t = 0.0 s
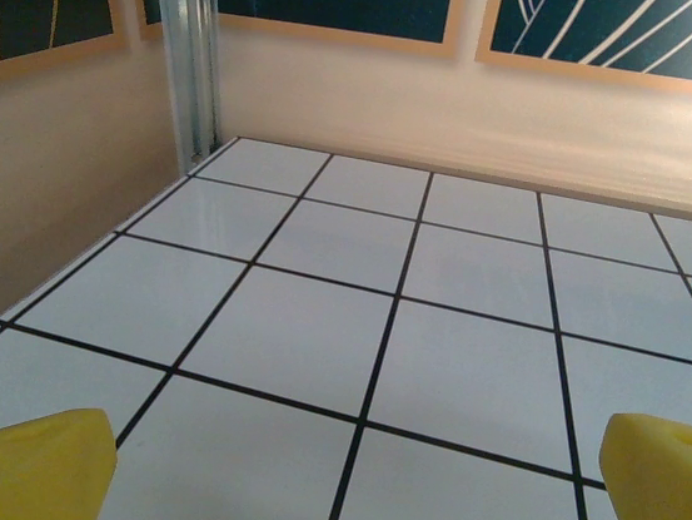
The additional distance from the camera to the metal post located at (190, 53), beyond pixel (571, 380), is 8.0 inches.
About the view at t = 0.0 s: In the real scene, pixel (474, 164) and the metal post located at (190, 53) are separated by 11.6 inches, point to point.
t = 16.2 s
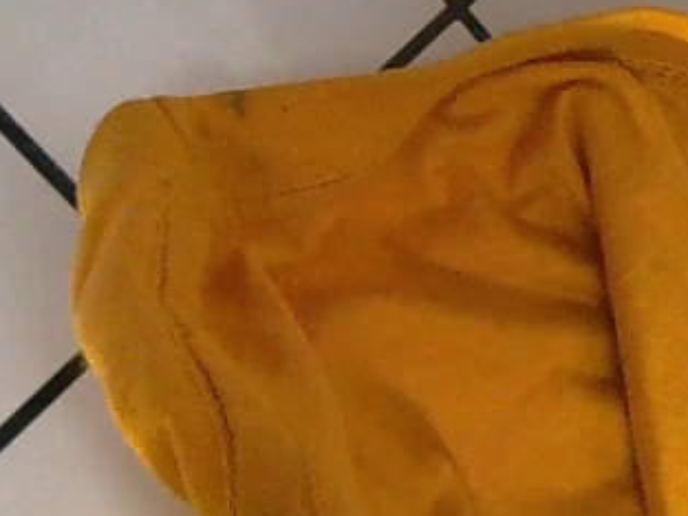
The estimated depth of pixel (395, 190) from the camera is 7.9 inches.
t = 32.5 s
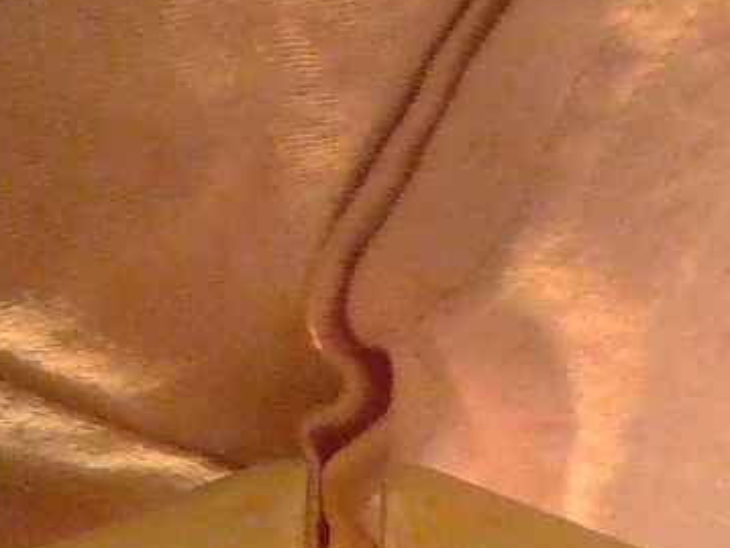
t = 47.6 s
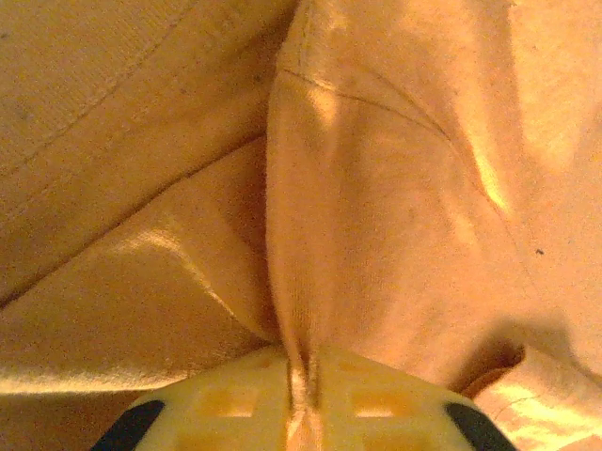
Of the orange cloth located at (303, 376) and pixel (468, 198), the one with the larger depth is pixel (468, 198).
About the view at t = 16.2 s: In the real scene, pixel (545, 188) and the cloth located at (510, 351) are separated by 1.6 inches, point to point.
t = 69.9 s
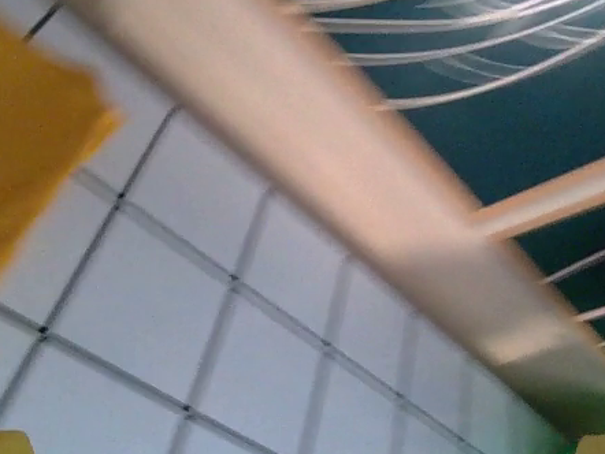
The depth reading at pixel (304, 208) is 18.7 inches.
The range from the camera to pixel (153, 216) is 14.3 inches.
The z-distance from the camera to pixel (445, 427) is 20.1 inches.
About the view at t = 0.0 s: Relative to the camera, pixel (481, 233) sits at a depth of 15.3 inches.
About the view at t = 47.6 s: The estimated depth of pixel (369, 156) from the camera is 3.7 inches.
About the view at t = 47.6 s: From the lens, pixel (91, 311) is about 3.0 inches away.
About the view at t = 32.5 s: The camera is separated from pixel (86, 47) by 2.9 inches.
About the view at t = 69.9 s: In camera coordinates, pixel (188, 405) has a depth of 13.0 inches.
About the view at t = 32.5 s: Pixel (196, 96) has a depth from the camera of 3.2 inches.
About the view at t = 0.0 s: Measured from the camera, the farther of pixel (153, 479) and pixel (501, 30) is pixel (501, 30).
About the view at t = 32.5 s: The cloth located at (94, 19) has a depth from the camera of 2.9 inches.
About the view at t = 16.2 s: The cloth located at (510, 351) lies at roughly 8.1 inches from the camera.
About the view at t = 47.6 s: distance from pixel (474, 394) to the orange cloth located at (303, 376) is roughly 3.1 inches
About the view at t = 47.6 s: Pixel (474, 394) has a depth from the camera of 5.0 inches.
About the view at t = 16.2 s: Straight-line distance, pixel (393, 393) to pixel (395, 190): 1.8 inches.
